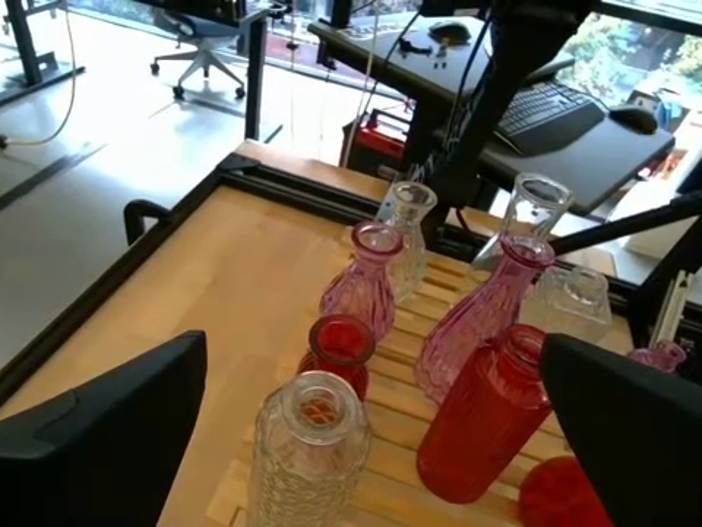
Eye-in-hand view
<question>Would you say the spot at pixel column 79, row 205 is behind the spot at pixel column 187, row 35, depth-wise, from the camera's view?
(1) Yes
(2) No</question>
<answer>2</answer>
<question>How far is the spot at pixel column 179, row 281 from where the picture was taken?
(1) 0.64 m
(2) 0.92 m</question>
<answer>1</answer>
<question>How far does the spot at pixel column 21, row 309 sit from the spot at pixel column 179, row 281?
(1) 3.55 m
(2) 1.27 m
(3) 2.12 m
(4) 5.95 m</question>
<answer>2</answer>
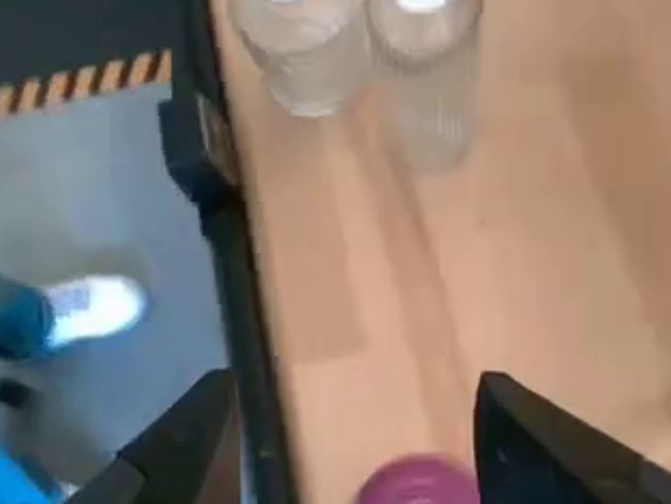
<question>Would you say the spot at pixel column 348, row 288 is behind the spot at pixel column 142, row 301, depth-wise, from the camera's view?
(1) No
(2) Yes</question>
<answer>1</answer>
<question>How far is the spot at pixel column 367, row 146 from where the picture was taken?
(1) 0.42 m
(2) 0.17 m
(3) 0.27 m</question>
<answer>1</answer>
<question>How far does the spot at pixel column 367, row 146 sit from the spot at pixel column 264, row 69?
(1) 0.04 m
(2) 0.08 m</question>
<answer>2</answer>
